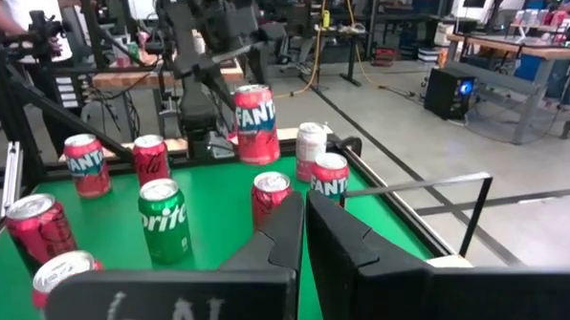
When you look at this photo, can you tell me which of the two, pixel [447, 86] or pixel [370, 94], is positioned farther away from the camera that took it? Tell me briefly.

It's pixel [370, 94].

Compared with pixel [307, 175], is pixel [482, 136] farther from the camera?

Yes.

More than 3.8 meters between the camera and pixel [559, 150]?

No.

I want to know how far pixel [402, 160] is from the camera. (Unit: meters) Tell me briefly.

I'd estimate 2.10 meters.

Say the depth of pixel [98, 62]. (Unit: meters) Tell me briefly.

The depth is 1.01 meters.

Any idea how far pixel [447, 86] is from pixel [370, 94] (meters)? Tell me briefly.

Roughly 0.84 meters.

